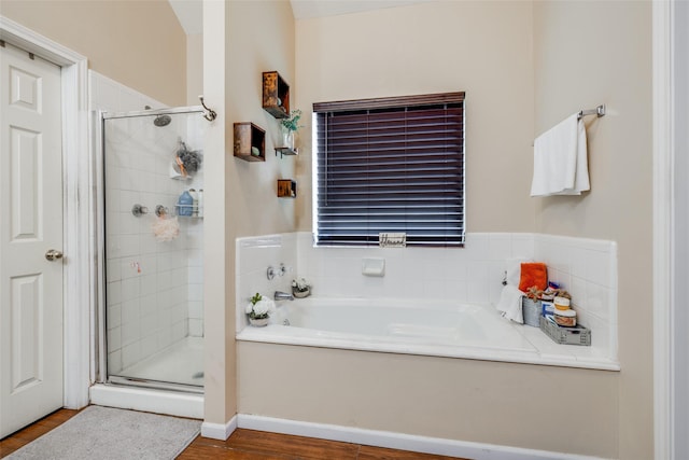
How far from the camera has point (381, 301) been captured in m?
2.30

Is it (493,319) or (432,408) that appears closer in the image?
(432,408)

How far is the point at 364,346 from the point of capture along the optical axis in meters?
1.50

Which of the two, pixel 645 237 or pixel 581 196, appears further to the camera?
pixel 581 196

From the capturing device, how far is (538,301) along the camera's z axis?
1.74 m

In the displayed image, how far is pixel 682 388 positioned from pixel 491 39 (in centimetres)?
220

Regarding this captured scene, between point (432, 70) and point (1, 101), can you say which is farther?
point (432, 70)

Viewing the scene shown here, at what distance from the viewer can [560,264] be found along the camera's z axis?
5.78 ft

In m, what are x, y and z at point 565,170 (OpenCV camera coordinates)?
(1.10, -0.29, 1.54)

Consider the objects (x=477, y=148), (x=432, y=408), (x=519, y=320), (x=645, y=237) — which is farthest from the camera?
(x=477, y=148)

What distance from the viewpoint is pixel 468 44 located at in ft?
7.28

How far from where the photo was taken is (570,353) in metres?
1.35

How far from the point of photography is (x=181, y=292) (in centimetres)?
233

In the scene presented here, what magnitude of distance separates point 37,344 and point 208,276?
41.1 inches

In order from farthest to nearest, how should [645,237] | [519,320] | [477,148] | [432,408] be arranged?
[477,148] > [519,320] > [432,408] > [645,237]

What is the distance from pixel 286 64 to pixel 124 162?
132 cm

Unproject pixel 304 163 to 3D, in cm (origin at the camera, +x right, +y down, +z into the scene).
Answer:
(-33, -54, 250)

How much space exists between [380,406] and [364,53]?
93.5 inches

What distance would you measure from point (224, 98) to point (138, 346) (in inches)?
67.1

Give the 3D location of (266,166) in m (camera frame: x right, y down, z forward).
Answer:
(-0.51, -0.42, 2.03)

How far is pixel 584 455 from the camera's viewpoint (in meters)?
1.32

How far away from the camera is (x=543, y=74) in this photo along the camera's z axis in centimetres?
199

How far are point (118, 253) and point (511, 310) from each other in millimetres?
2455
